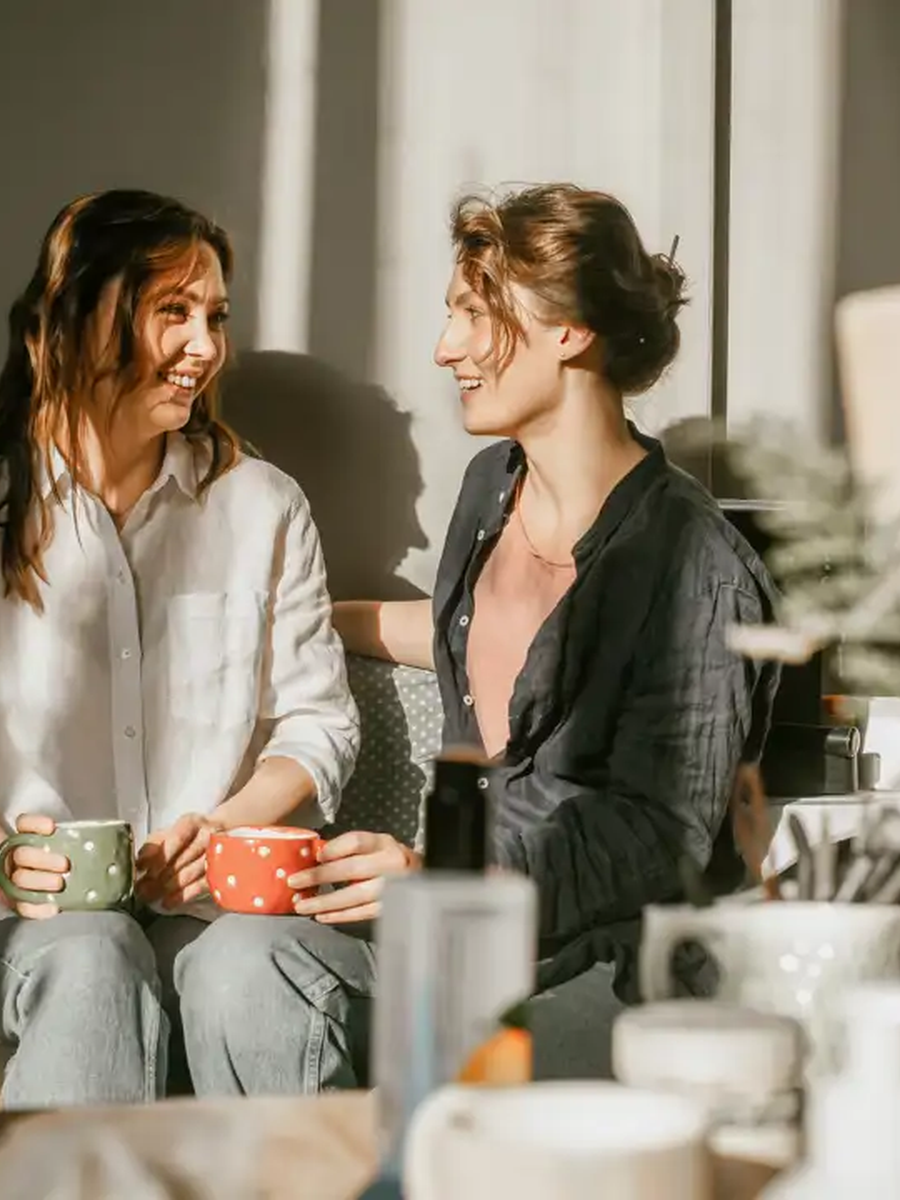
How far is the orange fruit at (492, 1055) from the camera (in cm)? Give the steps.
Endpoints: (457, 1076), (532, 1076)
Physical size ≈ 3.8 cm
Apparent size = 532 - 457 = 75 px
Focal length ≈ 1950 px
Distance from the camera = focal length · physical size / apparent size = 1950 · 3.8 / 75 = 98.8 cm
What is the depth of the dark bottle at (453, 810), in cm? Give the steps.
Endpoints: (459, 746), (454, 872)
Physical size ≈ 6.8 cm
Apparent size = √((459 - 454)² + (872 - 746)²) = 126 px
Distance from the camera = focal length · physical size / apparent size = 1950 · 6.8 / 126 = 105.2 cm
